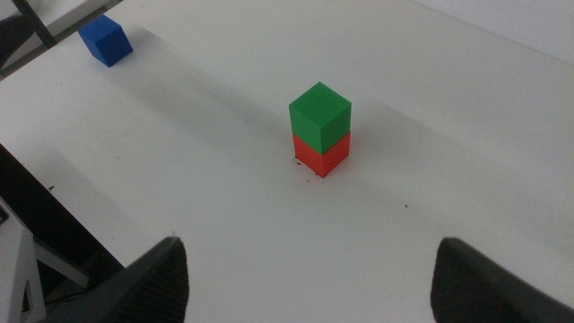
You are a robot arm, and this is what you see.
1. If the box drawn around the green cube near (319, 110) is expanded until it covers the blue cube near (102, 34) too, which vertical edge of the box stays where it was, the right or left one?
right
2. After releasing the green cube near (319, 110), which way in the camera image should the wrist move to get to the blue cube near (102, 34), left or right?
left
